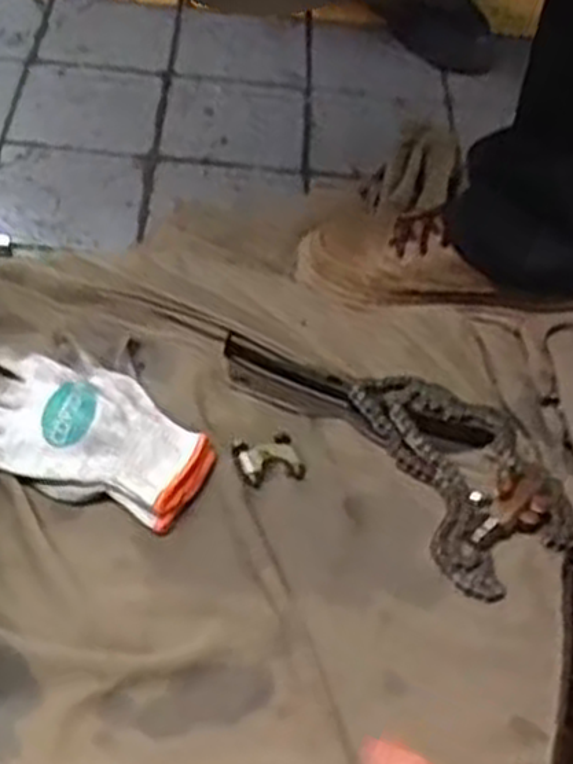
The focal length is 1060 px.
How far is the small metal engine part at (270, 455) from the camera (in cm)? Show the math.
Endpoints: (237, 466), (298, 454)
Physical size: about 4.9 cm
Size in pixels = sqrt((298 - 237)^2 + (466 - 454)^2) = 62 px
Depth = focal length * physical size / size in pixels = 1060 * 4.9 / 62 = 83.8 cm
